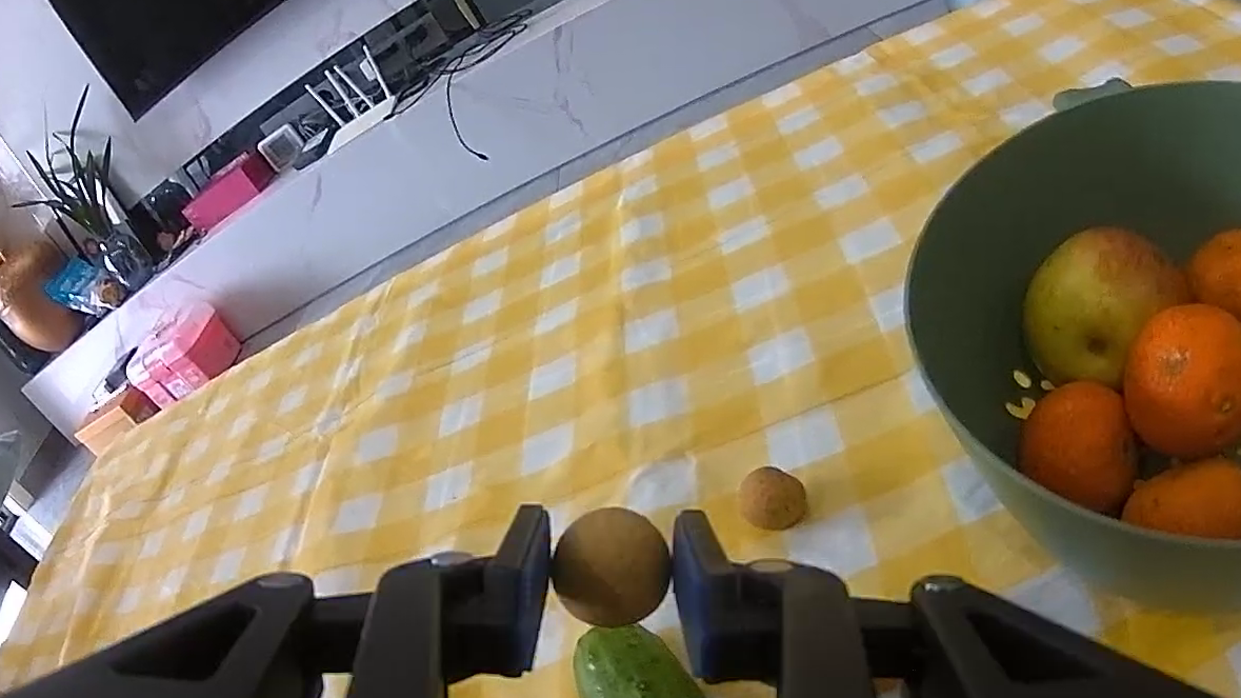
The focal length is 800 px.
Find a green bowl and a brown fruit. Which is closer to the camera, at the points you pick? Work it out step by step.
Green bowl: at (1172, 162), depth ≈ 23.7 cm
Brown fruit: at (611, 571), depth ≈ 12.3 cm
Compare the depths: 12.3 < 23.7
Closer: brown fruit
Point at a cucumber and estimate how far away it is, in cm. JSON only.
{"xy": [627, 675], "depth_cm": 23.0}
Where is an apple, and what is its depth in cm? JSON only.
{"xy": [1101, 285], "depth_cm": 21.4}
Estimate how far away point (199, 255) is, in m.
1.941
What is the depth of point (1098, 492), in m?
0.198
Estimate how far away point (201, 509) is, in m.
0.535
